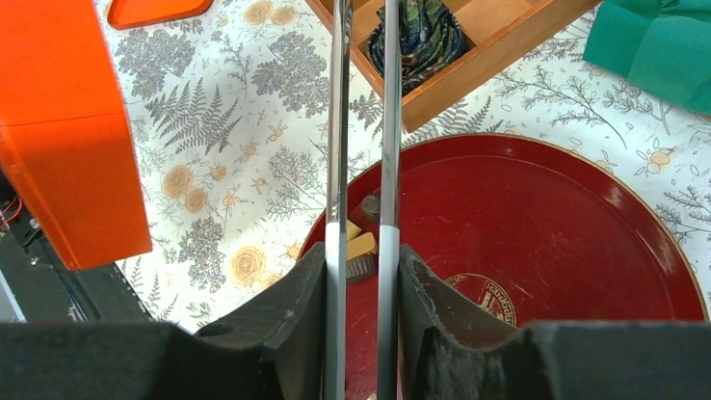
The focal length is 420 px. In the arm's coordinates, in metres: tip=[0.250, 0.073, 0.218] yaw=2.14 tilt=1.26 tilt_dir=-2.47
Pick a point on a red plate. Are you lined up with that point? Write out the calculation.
Red plate: at (527, 226)
Going straight down, the gripper lands at: (363, 253)
Offset right in the image: about 0.071 m
Offset up in the image: about 0.067 m
Image right, in the arm's axes = (cos(yaw), sin(yaw)) = (cos(2.14), sin(2.14)) = (-0.539, 0.842)
Image up, in the arm's axes = (-sin(yaw), cos(yaw)) = (-0.842, -0.539)
Move = offset right * image right + offset up * image up = 0.071 * (-0.539, 0.842) + 0.067 * (-0.842, -0.539) = (-0.095, 0.024) m
Goal = tip + move = (0.250, 0.073) + (-0.095, 0.024) = (0.155, 0.097) m
Length of the move = sqrt((-0.095)^2 + 0.024^2) = 0.098 m
Lined up (within 0.02 m)? 0.098 >= 0.02, so no
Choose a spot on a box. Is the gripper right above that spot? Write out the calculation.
Box: at (510, 4)
Going straight down, the gripper lands at: (363, 253)
Offset right in the image: about 0.087 m
Offset up in the image: about 0.295 m
Image right, in the arm's axes = (cos(yaw), sin(yaw)) = (cos(2.14), sin(2.14)) = (-0.539, 0.842)
Image up, in the arm's axes = (-sin(yaw), cos(yaw)) = (-0.842, -0.539)
Move = offset right * image right + offset up * image up = 0.087 * (-0.539, 0.842) + 0.295 * (-0.842, -0.539) = (-0.295, -0.086) m
Goal = tip + move = (0.250, 0.073) + (-0.295, -0.086) = (-0.045, -0.013) m
Length of the move = sqrt((-0.295)^2 + (-0.086)^2) = 0.307 m
Lined up (within 0.02 m)? 0.307 >= 0.02, so no
